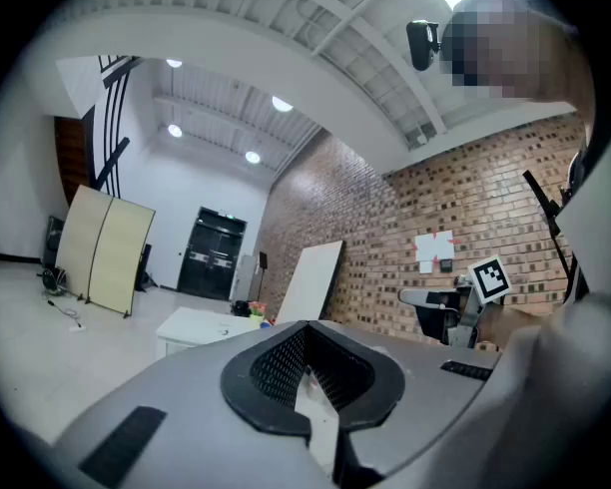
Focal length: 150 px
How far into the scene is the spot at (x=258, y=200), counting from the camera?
Maybe 639.9 cm.
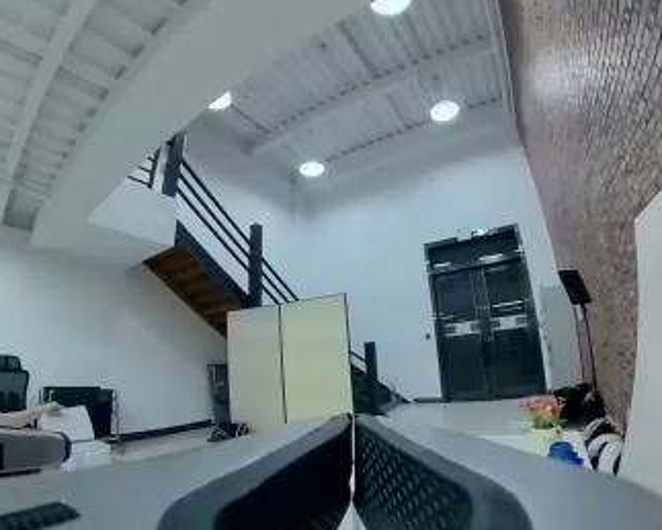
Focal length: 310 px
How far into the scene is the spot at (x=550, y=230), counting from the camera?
Maybe 471.3 cm.
